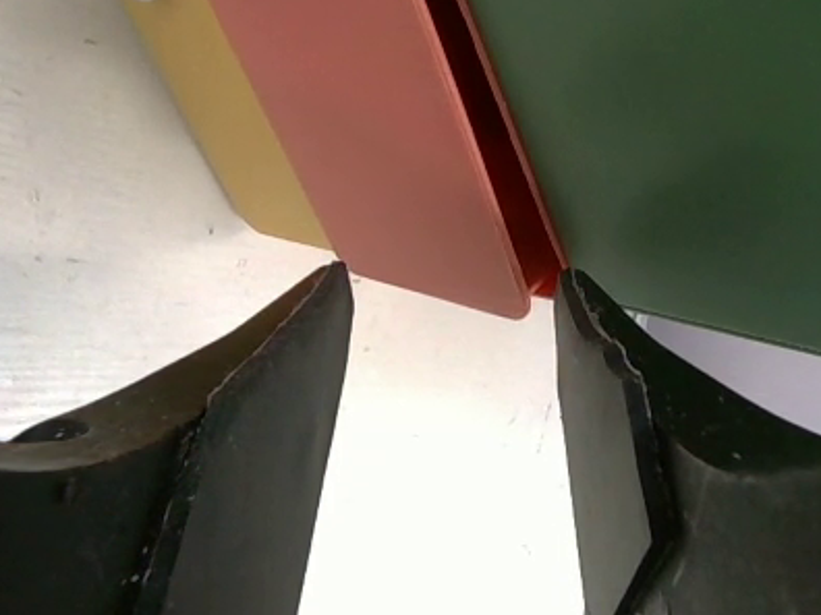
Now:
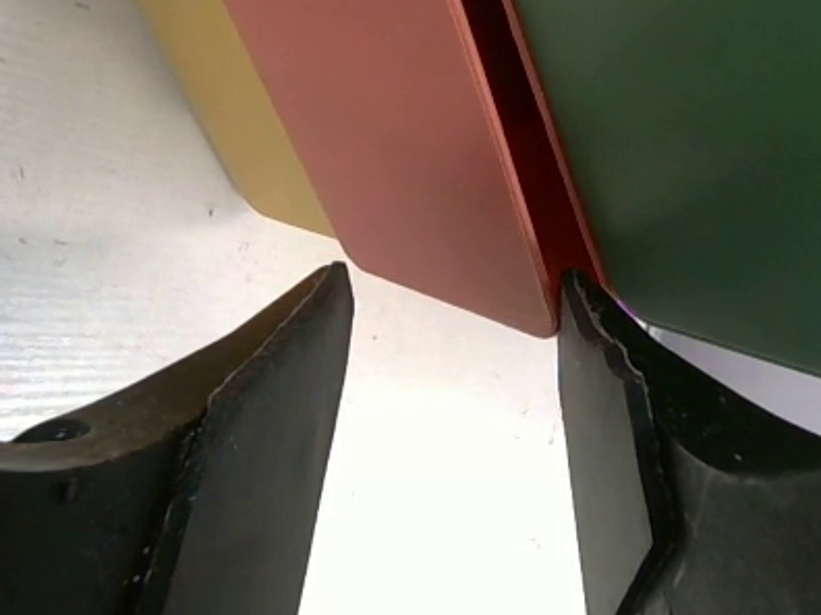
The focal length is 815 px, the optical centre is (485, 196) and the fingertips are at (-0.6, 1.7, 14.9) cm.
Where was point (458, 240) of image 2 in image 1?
[435, 236]
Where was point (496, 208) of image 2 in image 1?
[473, 208]
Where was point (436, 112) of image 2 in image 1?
[411, 121]
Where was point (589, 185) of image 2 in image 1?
[548, 179]
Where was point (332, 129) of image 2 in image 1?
[321, 142]
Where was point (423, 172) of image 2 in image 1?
[402, 176]
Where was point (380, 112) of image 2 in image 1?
[362, 124]
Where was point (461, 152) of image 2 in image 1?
[441, 161]
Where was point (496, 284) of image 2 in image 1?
[469, 274]
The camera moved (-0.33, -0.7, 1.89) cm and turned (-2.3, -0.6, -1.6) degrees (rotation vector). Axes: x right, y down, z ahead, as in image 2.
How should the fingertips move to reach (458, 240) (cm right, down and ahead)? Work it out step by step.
In image 1: (435, 236)
Lens distortion: small
With the camera's turn undone = (435, 236) rotated by (2.3, 0.6, 1.6) degrees = (443, 202)
Disparity in y = 202 − 240 = -38 px
Pixels from centre = 202 − 196 = 6 px
Depth = (focal length × move down − pixels from centre × move ahead) ÷ disparity = (815 × (-0.7) − 6 × 1.89) ÷ (-38) = (-570.5 − 11.34) ÷ (-38) = -581.84 ÷ (-38) = 15.3 cm
Right of the camera = (x − centre x) × depth ÷ focal length = (458 − 485) × 15.3 ÷ 815 = -0.5 cm
Down from the camera = (y − centre y) × depth ÷ focal length = (240 − 196) × 15.3 ÷ 815 = 0.8 cm
Offset = (right, down, depth) − fingertips = (-0.5, 0.8, 15.3) − (-0.6, 1.7, 14.9) = (0.1, -0.9, 0.4) cm
If I closed now, would that point be between the fingertips? maybe
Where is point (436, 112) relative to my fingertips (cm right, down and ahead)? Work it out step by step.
In image 1: (411, 121)
Lens distortion: small
With the camera's turn undone = (411, 121) rotated by (2.3, 0.6, 1.6) degrees = (422, 86)
Disparity in y = 86 − 112 = -26 px
Pixels from centre = 86 − 196 = -110 px
Depth = (focal length × move down − pixels from centre × move ahead) ÷ disparity = (815 × (-0.7) − (-110) × 1.89) ÷ (-26) = (-570.5 − (-207.9)) ÷ (-26) = -362.6 ÷ (-26) = 13.9 cm
Right of the camera = (x − centre x) × depth ÷ focal length = (436 − 485) × 13.9 ÷ 815 = -0.8 cm
Down from the camera = (y − centre y) × depth ÷ focal length = (112 − 196) × 13.9 ÷ 815 = -1.4 cm
Offset = (right, down, depth) − fingertips = (-0.8, -1.4, 13.9) − (-0.6, 1.7, 14.9) = (-0.2, -3.1, -1.0) cm
If I closed now, would that point be between the fingertips? no
